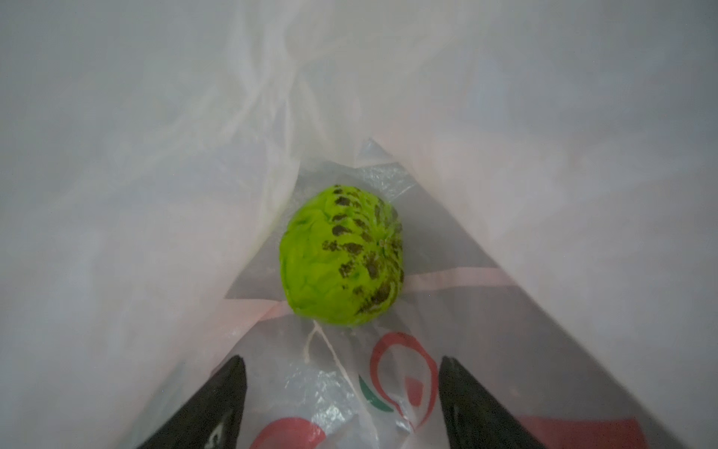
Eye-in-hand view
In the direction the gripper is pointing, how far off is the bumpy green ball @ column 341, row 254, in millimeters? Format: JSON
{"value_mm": 43}

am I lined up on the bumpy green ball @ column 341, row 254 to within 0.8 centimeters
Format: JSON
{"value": false}

